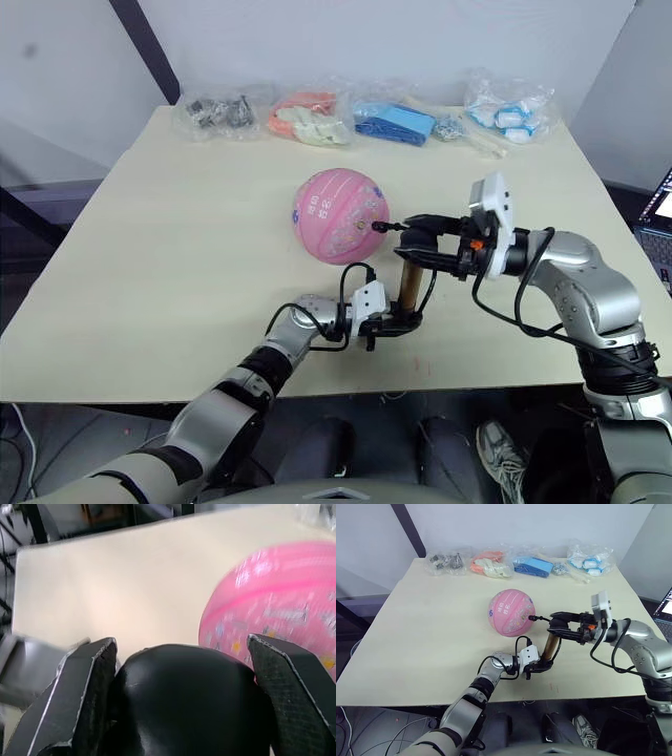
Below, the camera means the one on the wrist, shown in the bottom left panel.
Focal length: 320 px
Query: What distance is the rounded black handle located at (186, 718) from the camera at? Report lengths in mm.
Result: about 73 mm
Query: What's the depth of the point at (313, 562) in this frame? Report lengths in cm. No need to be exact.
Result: about 24 cm
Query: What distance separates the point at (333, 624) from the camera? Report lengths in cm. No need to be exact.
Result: about 21 cm
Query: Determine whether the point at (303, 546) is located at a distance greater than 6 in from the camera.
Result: yes
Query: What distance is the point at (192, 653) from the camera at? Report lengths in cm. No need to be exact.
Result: about 9 cm
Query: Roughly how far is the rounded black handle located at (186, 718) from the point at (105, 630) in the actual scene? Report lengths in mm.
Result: about 388 mm
